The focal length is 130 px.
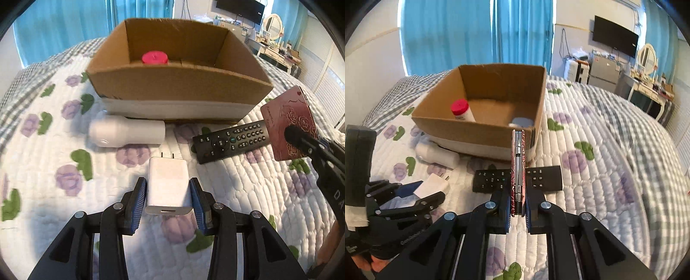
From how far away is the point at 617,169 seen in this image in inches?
6.32

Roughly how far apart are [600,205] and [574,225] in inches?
4.60

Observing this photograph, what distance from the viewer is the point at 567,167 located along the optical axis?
0.208m

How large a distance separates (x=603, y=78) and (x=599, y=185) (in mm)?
1726

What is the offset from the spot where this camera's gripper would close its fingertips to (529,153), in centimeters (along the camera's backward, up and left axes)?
(-6.6, 2.4, -1.7)

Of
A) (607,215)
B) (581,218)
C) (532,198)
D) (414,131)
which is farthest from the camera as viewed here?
(414,131)

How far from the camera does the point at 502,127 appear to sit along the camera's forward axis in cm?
15.3

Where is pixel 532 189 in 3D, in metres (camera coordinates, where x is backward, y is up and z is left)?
(-0.095, -0.034, -0.012)

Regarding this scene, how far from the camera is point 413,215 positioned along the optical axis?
9.1 centimetres

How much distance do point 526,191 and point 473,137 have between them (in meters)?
0.118

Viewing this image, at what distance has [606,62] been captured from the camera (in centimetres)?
111.5

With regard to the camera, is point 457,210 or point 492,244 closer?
point 492,244

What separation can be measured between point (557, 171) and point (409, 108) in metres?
0.434

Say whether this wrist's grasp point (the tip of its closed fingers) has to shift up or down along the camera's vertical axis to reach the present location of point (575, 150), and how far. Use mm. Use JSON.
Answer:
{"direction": "up", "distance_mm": 27}

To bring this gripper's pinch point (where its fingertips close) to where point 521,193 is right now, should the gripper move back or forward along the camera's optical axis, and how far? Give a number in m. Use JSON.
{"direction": "back", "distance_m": 0.039}

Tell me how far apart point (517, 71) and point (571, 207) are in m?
0.285

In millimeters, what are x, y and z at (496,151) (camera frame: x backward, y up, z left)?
(-201, -10, 30)

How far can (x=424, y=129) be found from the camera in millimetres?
195

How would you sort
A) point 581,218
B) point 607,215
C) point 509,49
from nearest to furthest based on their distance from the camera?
point 581,218 → point 607,215 → point 509,49

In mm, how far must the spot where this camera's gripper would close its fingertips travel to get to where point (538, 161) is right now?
110

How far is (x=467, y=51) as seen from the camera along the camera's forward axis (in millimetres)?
1228

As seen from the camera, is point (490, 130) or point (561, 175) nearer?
point (490, 130)

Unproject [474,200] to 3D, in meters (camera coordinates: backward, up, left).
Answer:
(-0.199, -0.093, 0.071)

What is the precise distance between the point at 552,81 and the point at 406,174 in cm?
50.6

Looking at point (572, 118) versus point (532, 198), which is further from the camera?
point (572, 118)

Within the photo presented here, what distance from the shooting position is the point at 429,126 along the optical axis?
0.185 m

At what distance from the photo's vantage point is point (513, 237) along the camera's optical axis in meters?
0.153
